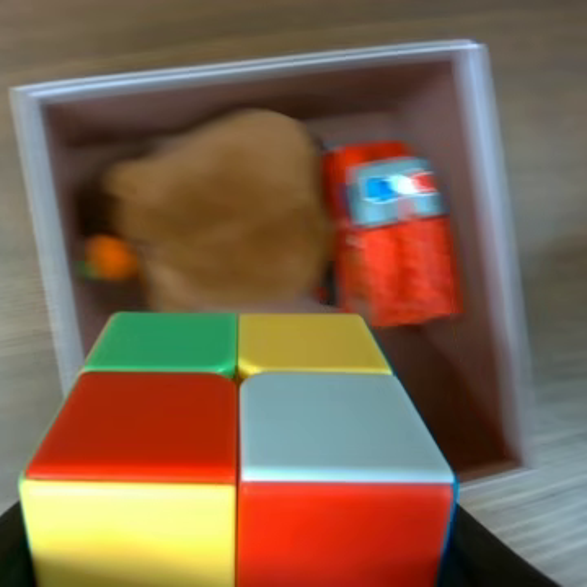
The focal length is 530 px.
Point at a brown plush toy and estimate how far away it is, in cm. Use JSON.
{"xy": [220, 217], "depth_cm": 22.9}
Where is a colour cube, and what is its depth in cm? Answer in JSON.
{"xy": [238, 465], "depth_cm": 6.3}
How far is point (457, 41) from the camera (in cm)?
31.7
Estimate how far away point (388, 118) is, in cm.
31.3
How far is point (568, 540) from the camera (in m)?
0.34
